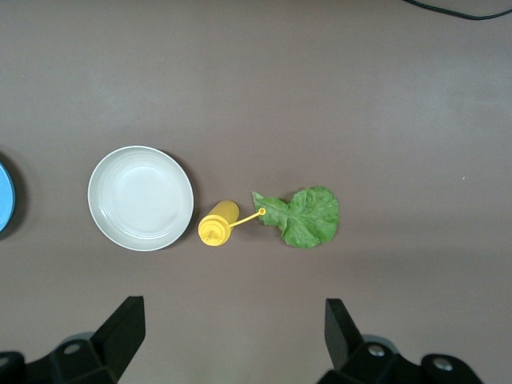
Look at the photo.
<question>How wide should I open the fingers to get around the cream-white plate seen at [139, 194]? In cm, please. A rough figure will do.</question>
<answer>approx. 20 cm</answer>
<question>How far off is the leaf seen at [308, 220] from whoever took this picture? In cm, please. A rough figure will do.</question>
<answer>approx. 57 cm</answer>
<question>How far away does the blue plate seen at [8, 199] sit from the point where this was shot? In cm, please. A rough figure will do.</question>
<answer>approx. 58 cm</answer>
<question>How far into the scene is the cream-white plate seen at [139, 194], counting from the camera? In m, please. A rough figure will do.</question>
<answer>approx. 0.59 m</answer>
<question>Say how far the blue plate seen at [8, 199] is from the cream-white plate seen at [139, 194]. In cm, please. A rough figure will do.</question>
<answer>approx. 25 cm</answer>
